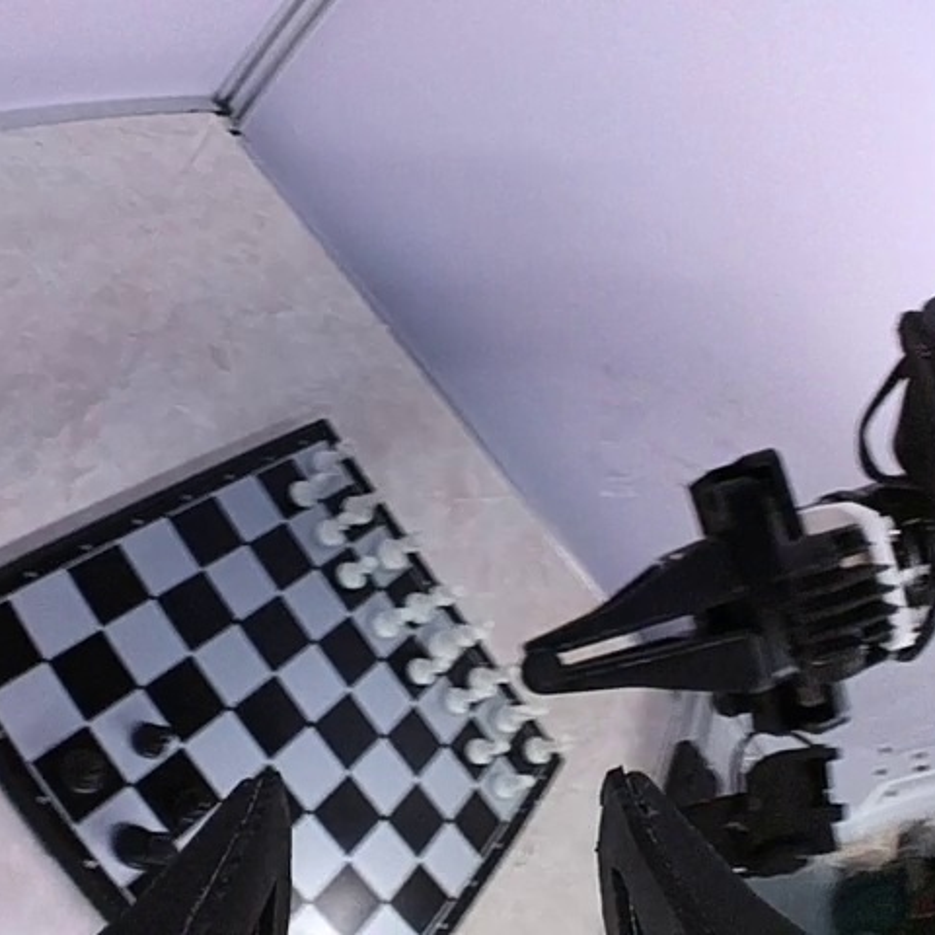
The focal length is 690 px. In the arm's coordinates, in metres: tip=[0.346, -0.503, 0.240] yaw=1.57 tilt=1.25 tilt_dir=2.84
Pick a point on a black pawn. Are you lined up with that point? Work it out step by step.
Black pawn: pixel (145, 848)
Where the gripper would land if it went straight down: (88, 858)
Error right in the image ≈ 0.024 m
Error up in the image ≈ 0.010 m
Image right, in the arm's axes = (cos(yaw), sin(yaw)) = (cos(1.57), sin(1.57)) = (0.001, 1.000)
Image up, in the arm's axes = (-sin(yaw), cos(yaw)) = (-1.000, 0.001)
Move = error right × image right + error up × image up = 0.024 × (0.001, 1.000) + 0.010 × (-1.000, 0.001) = (-0.010, 0.024) m
New position = tip + move = (0.346, -0.503) + (-0.010, 0.024) = (0.336, -0.479) m
Distance to move = √((-0.010)² + 0.024²) = 0.026 m
Lined up (within 0.02 m)? 0.026 ≥ 0.02, so no
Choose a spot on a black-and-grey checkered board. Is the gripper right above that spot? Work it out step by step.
Black-and-grey checkered board: pixel (195, 614)
Where the gripper would land if it went straight down: (88, 858)
Error right in the image ≈ 0.031 m
Error up in the image ≈ 0.124 m
Image right, in the arm's axes = (cos(yaw), sin(yaw)) = (cos(1.57), sin(1.57)) = (0.001, 1.000)
Image up, in the arm's axes = (-sin(yaw), cos(yaw)) = (-1.000, 0.001)
Move = error right × image right + error up × image up = 0.031 × (0.001, 1.000) + 0.124 × (-1.000, 0.001) = (-0.124, 0.031) m
New position = tip + move = (0.346, -0.503) + (-0.124, 0.031) = (0.222, -0.472) m
Distance to move = √((-0.124)² + 0.031²) = 0.128 m
Lined up (within 0.02 m)? 0.128 ≥ 0.02, so no
